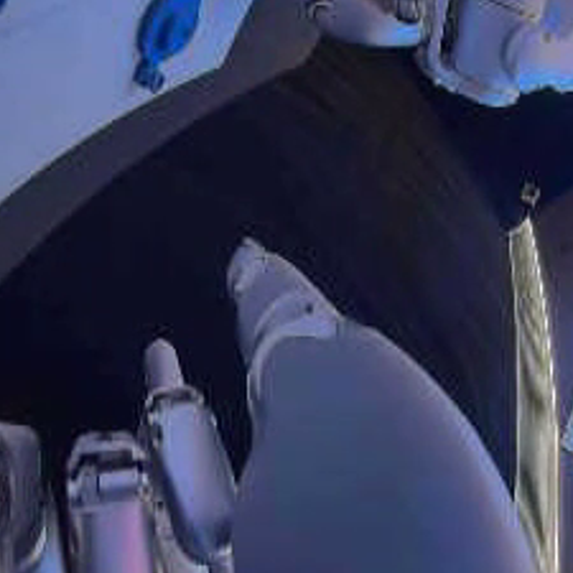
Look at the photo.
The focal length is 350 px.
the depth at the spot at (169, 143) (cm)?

approximately 44.9 centimetres

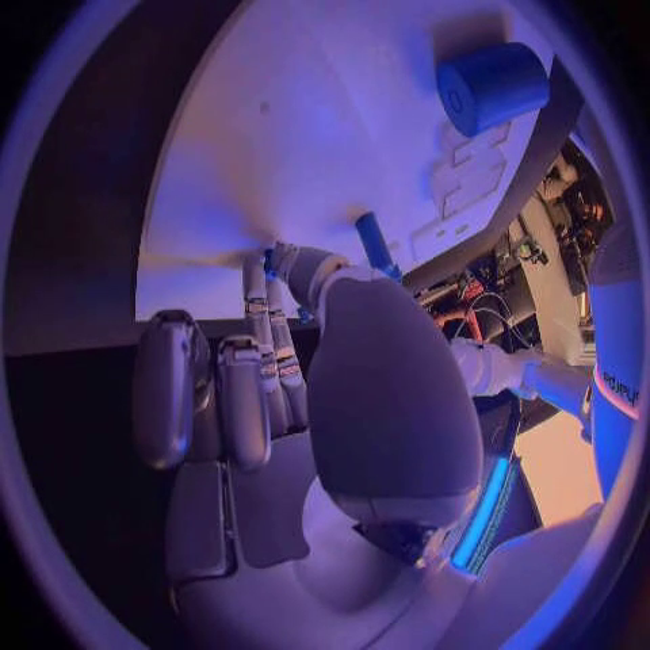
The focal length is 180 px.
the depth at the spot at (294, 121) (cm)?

approximately 6.3 centimetres

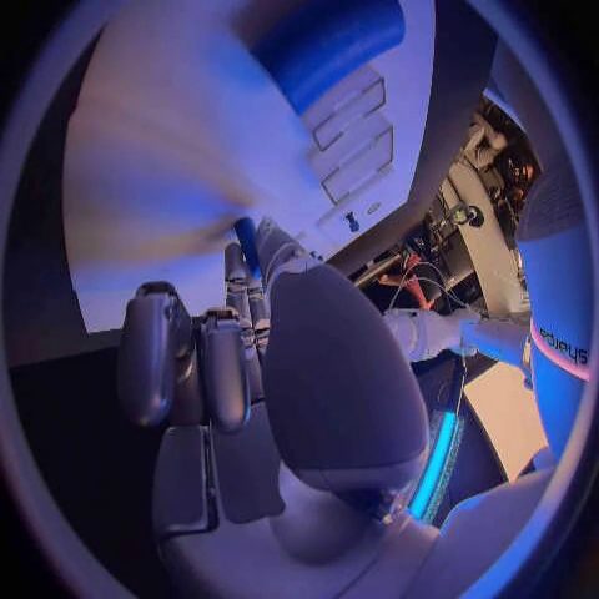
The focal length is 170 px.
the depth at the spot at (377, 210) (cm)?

approximately 25.1 centimetres

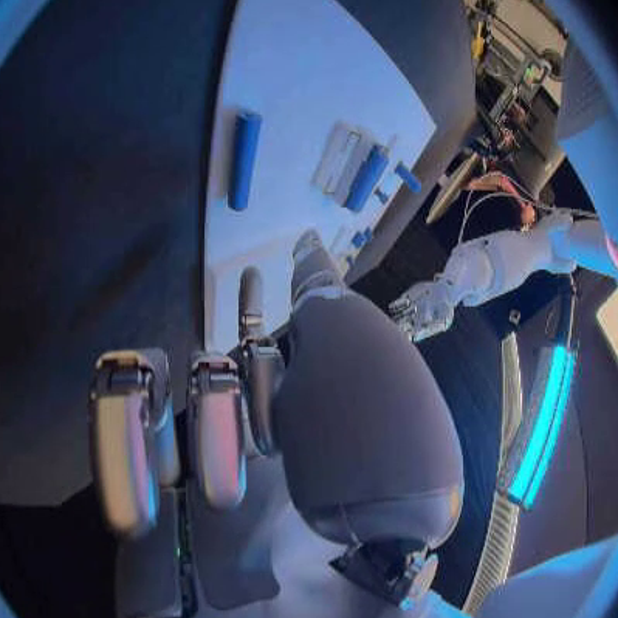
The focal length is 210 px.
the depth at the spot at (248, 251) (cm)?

approximately 19.3 centimetres

